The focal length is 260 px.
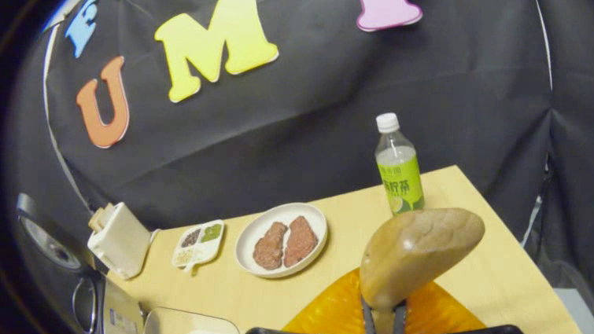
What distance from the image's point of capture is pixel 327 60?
59.5 cm

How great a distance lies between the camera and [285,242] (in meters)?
0.493

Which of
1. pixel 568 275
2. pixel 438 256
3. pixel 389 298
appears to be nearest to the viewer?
pixel 438 256

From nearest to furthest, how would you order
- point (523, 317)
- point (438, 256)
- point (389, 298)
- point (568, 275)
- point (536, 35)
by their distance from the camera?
1. point (438, 256)
2. point (389, 298)
3. point (523, 317)
4. point (536, 35)
5. point (568, 275)

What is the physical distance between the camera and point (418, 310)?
8.2cm

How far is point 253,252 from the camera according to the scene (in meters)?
0.492

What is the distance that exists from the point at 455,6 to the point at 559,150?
0.601 metres

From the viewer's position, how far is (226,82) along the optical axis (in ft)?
2.182

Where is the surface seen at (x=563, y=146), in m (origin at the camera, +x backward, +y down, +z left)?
(-0.435, -0.078, -0.778)

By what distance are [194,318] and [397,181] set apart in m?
0.487

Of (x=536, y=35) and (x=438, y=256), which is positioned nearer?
(x=438, y=256)

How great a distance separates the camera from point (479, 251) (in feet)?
0.911

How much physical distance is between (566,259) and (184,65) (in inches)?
60.92

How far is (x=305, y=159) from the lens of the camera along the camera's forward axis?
2.383 feet

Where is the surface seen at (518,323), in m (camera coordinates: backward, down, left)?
(-0.149, 0.215, -0.230)

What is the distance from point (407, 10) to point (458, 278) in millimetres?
682

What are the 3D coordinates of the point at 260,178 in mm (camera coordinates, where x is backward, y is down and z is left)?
(-770, 37, 112)

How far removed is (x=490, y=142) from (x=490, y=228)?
1.396 ft

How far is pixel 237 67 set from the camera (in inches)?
25.40

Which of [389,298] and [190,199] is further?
[190,199]

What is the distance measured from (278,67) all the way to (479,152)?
2.111 feet

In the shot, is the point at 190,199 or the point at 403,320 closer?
the point at 403,320

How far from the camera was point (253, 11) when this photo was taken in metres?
0.574
